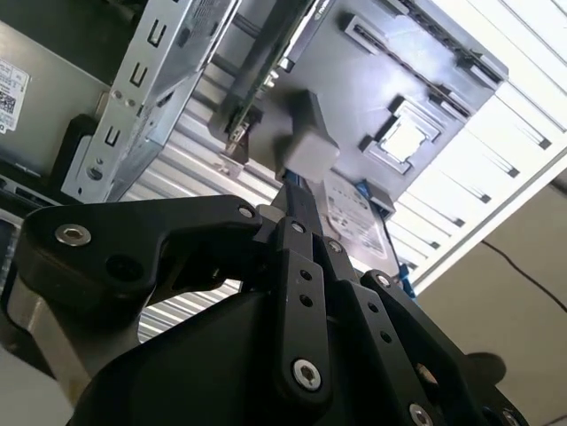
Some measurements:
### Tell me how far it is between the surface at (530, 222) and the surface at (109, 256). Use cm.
166.0 centimetres

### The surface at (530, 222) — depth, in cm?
138.1 centimetres

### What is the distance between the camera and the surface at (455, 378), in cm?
8.4 centimetres

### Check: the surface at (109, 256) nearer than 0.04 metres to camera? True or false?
false

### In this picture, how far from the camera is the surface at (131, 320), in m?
0.071 metres

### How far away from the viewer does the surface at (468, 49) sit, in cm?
30.9 centimetres

